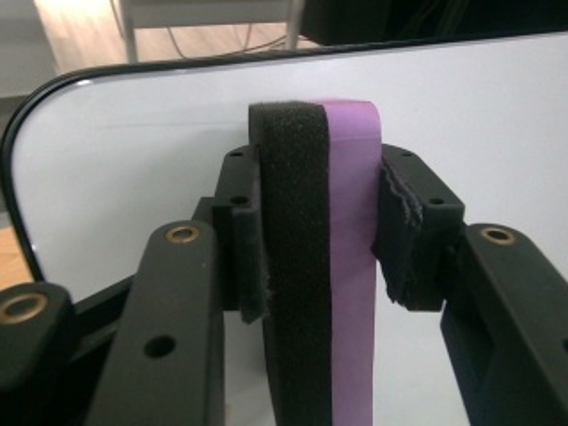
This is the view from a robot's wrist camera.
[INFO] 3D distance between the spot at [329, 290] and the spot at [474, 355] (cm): 4.5
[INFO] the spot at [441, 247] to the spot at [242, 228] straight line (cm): 4.4
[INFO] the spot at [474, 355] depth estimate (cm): 7.2
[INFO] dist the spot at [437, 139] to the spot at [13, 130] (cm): 17.0
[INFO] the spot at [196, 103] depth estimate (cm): 13.2
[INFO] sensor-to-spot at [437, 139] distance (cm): 18.6
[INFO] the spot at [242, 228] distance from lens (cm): 8.1
